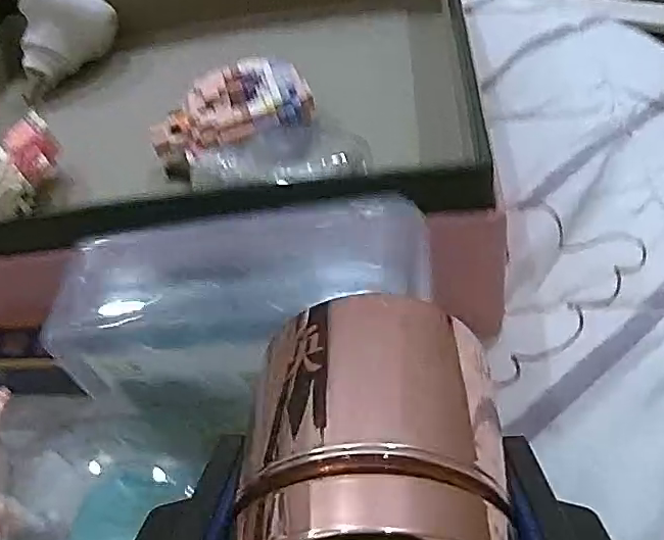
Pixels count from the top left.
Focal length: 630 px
How far off is point 362,104 from whoever took this picture? Use centimetres. 26.0 cm.
What depth would a depth sensor at the camera report for point 263,202? Use centimetres. 14.3 cm.
What is the depth value of point 631,186? Use centimetres. 20.3 cm.
Can you tell me whether point 191,241 or point 226,465 is closer to the camera? Point 226,465.
Determine the distance from point 460,138 to point 191,241. Use centimetres. 12.9 cm.
Please tell me the depth of point 136,384 as seen from the camera. Use centimetres. 14.6 cm.
Let me know the depth of point 460,138. Use centimetres. 23.2 cm.
